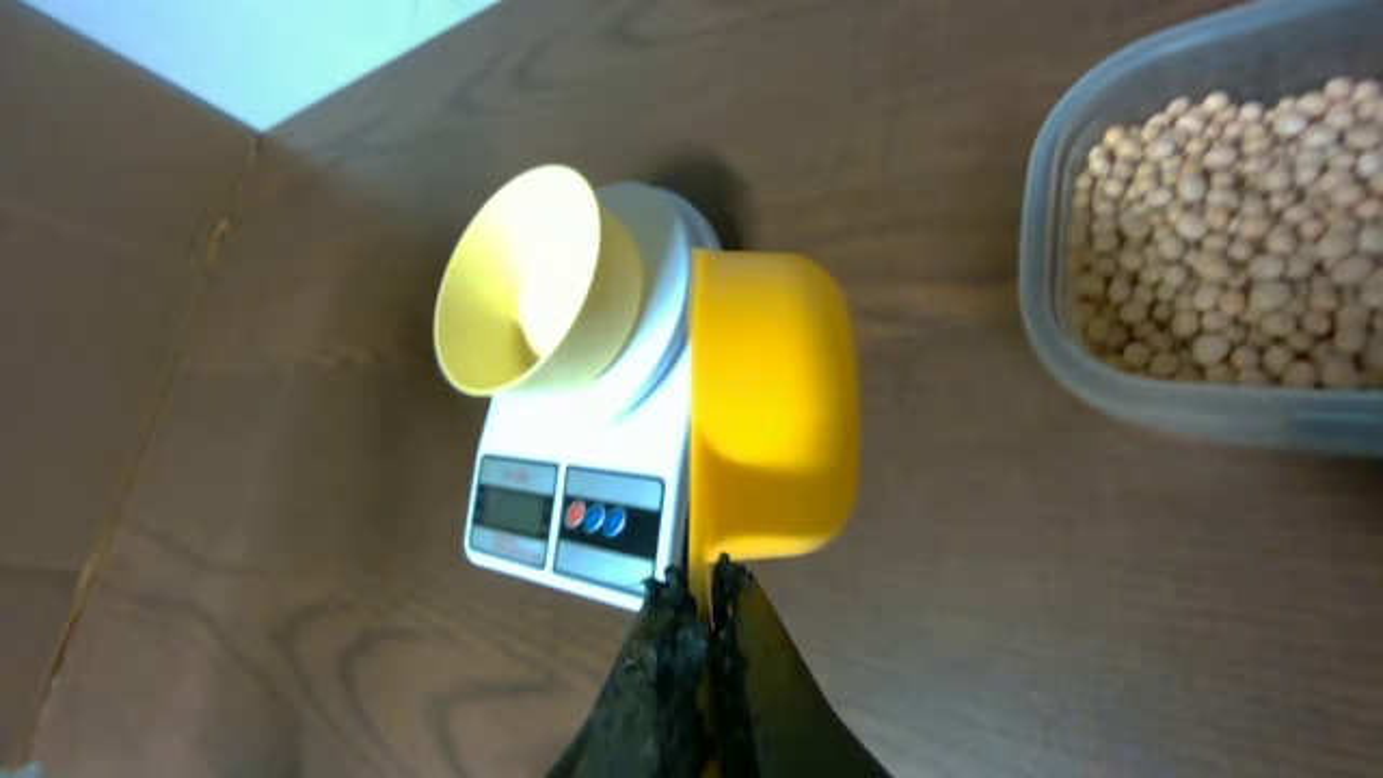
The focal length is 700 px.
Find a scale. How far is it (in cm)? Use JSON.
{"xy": [578, 485], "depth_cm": 36.0}
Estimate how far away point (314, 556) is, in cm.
53.8
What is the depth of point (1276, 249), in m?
0.181
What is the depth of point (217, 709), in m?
0.558
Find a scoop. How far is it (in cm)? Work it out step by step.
Position in the image: (774, 377)
Edge pixels: (692, 426), (856, 429)
Apparent span = sqrt((856 - 692)^2 + (429 - 426)^2) = 164 px
Physical span: about 2.5 cm
Distance from the camera = focal length * physical span / apparent span = 700 * 2.5 / 164 = 10.7 cm
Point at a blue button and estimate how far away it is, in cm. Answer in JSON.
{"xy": [616, 511], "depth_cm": 34.1}
